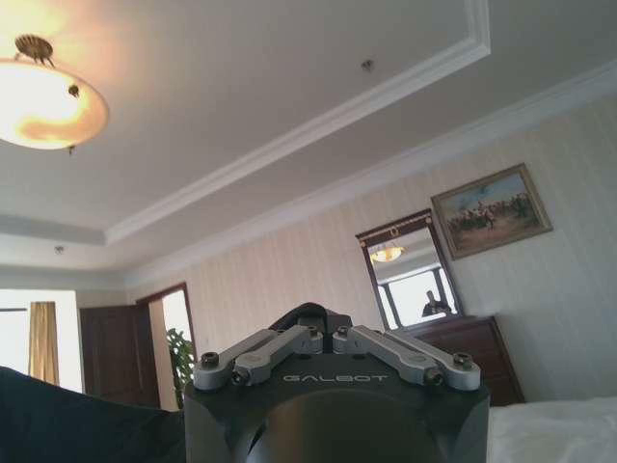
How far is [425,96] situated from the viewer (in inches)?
107.49

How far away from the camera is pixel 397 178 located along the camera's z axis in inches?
140.68

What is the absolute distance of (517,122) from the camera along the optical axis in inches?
124.05

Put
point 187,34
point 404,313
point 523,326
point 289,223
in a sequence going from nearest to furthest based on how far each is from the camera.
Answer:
point 187,34 → point 523,326 → point 404,313 → point 289,223

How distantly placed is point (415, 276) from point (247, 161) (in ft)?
5.801

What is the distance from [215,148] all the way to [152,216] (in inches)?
45.27

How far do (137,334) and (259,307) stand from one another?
190.0cm

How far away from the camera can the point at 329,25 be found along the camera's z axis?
80.97 inches

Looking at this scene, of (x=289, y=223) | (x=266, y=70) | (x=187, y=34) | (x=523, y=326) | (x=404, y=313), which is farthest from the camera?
(x=289, y=223)

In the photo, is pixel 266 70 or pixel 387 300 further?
pixel 387 300

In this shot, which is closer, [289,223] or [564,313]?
[564,313]

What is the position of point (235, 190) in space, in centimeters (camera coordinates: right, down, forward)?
(-62.8, -39.8, 343.9)

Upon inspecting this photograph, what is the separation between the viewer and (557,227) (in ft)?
9.557

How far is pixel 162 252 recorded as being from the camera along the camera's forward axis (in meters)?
4.506

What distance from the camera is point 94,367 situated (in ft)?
14.063

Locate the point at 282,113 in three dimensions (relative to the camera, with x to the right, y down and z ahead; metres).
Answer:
(-0.156, -0.866, 2.703)

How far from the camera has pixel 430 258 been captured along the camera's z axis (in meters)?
3.299

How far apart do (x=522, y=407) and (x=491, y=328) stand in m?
1.478

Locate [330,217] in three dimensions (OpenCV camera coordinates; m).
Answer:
(0.258, -0.171, 3.851)

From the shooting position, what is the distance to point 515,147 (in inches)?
123.52

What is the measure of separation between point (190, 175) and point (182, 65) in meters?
1.247

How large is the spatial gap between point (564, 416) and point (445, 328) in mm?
1677

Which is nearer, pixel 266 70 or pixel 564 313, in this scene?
pixel 266 70
